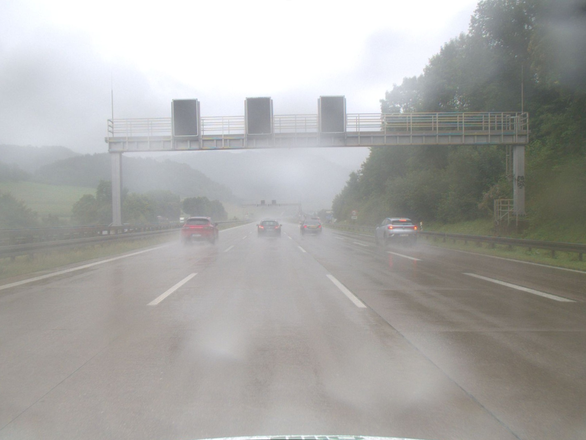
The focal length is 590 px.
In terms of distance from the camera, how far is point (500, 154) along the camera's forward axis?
1620 inches

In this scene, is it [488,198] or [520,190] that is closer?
[520,190]

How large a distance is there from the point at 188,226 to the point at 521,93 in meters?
32.7

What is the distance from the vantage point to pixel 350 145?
33.8 meters

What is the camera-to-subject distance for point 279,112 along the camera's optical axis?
3344 cm

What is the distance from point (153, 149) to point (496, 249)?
18880 millimetres

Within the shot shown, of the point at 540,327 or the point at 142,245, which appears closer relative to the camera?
the point at 540,327

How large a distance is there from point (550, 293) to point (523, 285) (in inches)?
63.7

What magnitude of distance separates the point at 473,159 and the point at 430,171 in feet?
27.7

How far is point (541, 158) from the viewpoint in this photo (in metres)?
36.2

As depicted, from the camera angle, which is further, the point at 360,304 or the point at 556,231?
the point at 556,231

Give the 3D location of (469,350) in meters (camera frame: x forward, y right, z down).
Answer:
(7.16, 2.13, 1.50)

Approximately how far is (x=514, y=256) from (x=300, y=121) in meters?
14.4

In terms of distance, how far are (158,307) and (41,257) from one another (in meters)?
10.3

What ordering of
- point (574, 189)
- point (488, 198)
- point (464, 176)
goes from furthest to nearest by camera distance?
point (464, 176)
point (488, 198)
point (574, 189)

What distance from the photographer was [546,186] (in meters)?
35.5

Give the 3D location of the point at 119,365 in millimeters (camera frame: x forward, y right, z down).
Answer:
(6347, -1865, 1483)

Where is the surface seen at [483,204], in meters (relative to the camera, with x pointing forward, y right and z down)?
(40.06, 12.89, -1.00)

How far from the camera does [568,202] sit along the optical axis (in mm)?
30624

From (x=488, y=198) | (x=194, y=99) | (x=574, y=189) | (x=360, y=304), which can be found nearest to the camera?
(x=360, y=304)

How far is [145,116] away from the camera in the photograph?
32.7m

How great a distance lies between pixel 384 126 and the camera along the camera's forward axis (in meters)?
33.5

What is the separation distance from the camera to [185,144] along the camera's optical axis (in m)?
33.4
